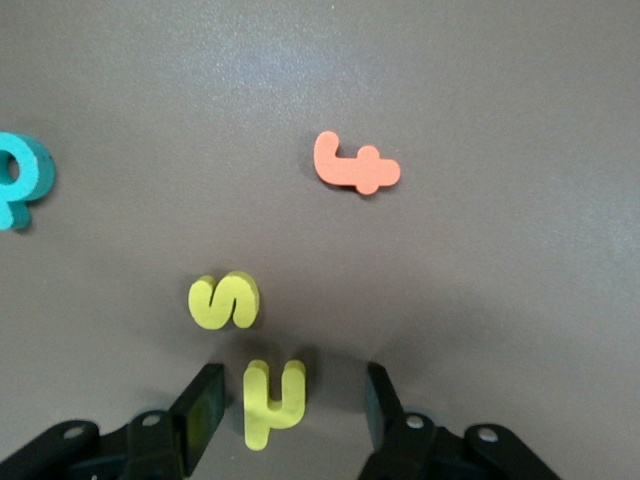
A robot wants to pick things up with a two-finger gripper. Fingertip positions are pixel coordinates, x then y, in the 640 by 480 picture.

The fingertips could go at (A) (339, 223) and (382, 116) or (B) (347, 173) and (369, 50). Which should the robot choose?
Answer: A

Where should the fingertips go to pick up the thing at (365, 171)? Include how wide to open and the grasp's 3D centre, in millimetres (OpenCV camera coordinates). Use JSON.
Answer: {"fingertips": [[339, 218], [369, 112]], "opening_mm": 40, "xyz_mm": [12, -28, 141]}

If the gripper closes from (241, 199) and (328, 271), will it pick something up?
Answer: No

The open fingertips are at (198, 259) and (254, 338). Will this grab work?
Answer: Yes

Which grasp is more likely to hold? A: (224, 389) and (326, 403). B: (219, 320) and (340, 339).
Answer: A

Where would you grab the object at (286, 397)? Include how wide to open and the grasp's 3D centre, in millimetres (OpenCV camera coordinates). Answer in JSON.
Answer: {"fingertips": [[220, 400], [332, 402]], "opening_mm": 44, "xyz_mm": [-18, 63, 152]}

